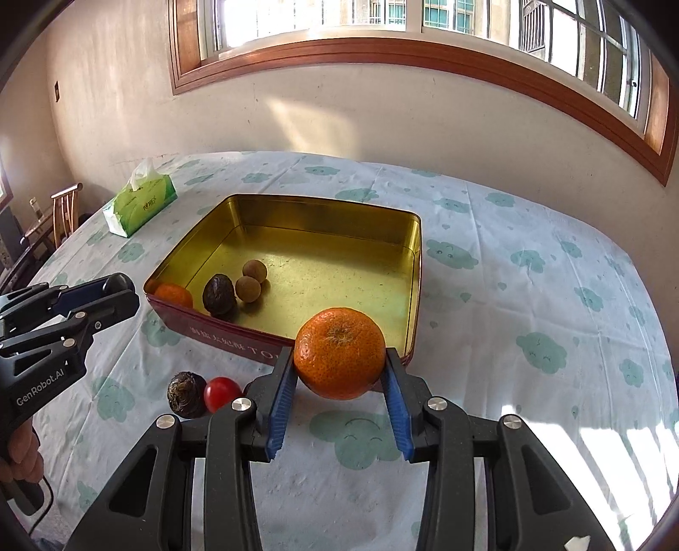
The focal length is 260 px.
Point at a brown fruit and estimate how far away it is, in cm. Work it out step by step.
Pixel: (248, 289)
Edges: (238, 279), (257, 298)
Size in pixels = √((257 − 238)² + (298 − 279)²) = 27 px
Real size ≈ 2.5 cm
Distance from the camera = focal length × real size ÷ size in pixels = 260 × 2.5 ÷ 27 = 24.1 cm
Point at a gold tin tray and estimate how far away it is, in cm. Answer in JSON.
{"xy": [329, 253], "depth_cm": 29.1}
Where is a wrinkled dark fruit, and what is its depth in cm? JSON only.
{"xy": [187, 387], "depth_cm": 15.9}
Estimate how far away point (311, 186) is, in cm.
41.3
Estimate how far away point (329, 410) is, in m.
0.176
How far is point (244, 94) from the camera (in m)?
0.558
